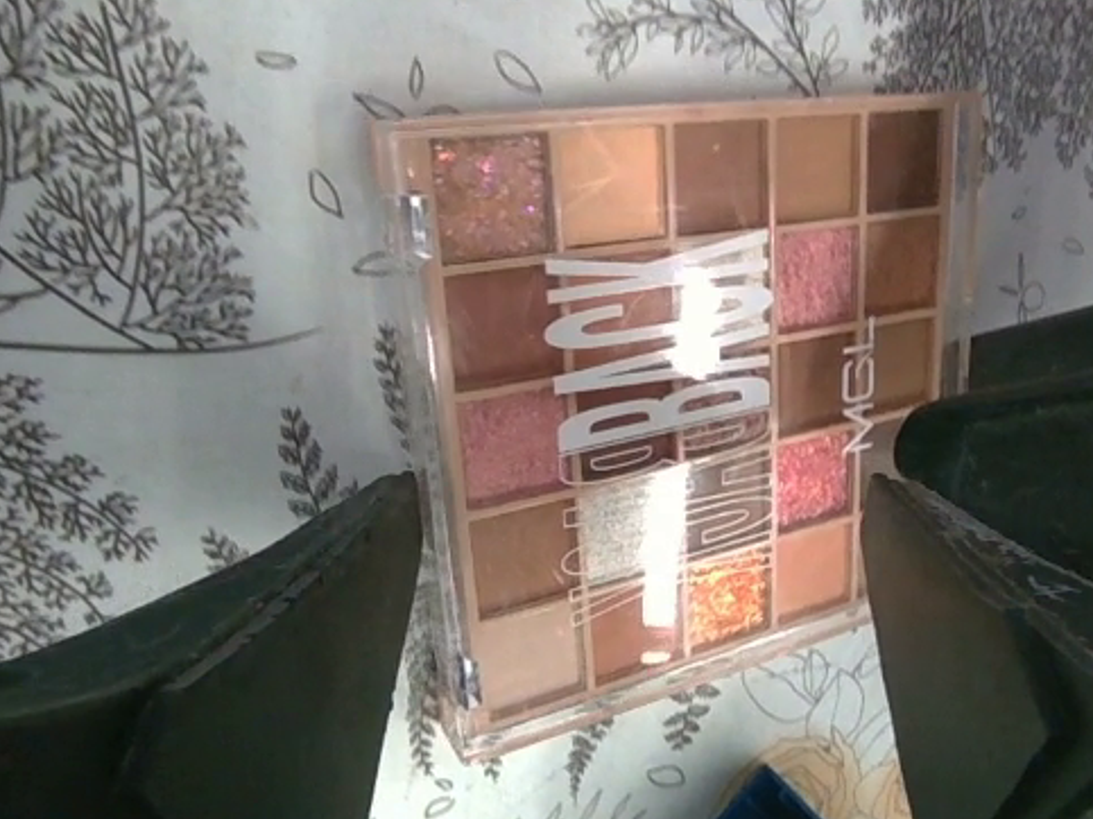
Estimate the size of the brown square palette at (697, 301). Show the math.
Actual size ≈ 10.3 cm
Opposite edges: (674, 107), (742, 662)
Size in pixels = sqrt((742 - 674)^2 + (662 - 107)^2) = 559 px
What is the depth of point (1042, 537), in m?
0.15
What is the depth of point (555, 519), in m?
0.16
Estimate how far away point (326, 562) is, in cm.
10.3
